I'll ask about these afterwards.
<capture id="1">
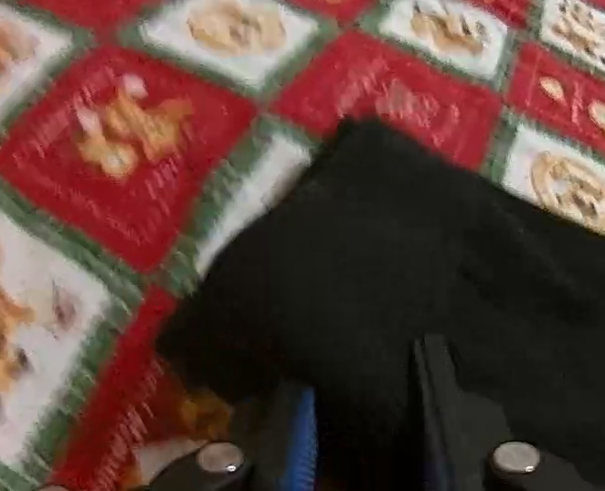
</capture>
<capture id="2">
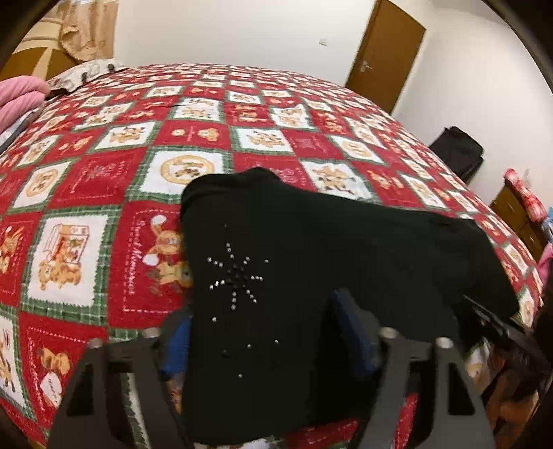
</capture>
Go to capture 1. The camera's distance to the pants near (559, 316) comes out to 18 cm.
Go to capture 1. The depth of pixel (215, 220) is 21 cm.
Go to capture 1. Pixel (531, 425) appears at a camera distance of 16 cm.
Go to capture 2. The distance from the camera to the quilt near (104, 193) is 14 cm.
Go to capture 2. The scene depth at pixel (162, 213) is 14 cm.
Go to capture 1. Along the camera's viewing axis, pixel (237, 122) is 24 cm out.
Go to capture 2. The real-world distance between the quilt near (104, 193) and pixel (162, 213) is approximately 7 cm.
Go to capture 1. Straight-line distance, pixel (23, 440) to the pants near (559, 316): 19 cm.
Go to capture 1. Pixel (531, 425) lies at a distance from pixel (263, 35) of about 23 cm.
